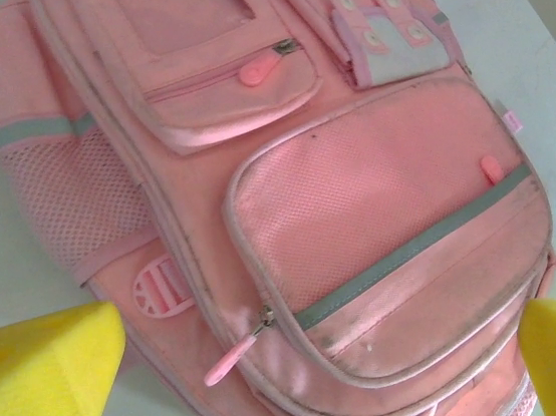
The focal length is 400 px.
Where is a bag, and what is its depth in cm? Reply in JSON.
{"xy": [249, 137], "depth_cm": 22.5}
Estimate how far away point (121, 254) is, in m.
0.217
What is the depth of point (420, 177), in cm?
25.0
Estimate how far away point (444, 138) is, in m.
0.271
